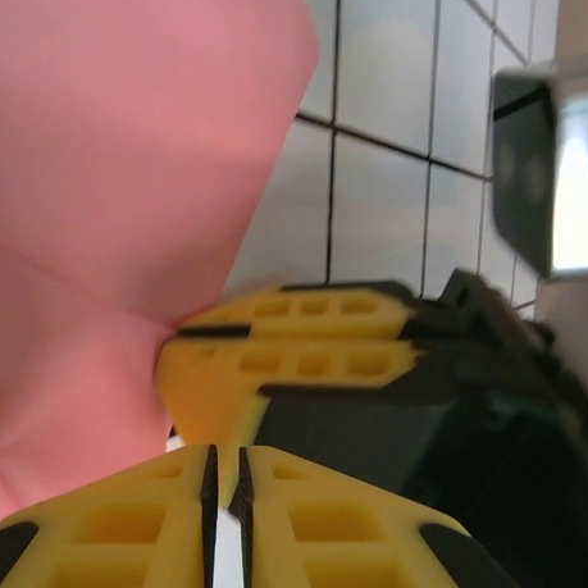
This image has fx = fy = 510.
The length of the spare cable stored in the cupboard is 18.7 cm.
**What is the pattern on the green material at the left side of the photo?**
The material is pink and plain.

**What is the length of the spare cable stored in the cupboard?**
18.7 cm

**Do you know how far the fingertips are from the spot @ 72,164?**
about 8 cm

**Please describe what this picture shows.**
The picture shows a close view of yellow and black gripper fingers, with a smooth pink material on the left, another yellow and black mechanism in the middle, and a white surface with dark grid lines behind them.

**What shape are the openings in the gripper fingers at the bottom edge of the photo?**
The openings are roughly rectangular.

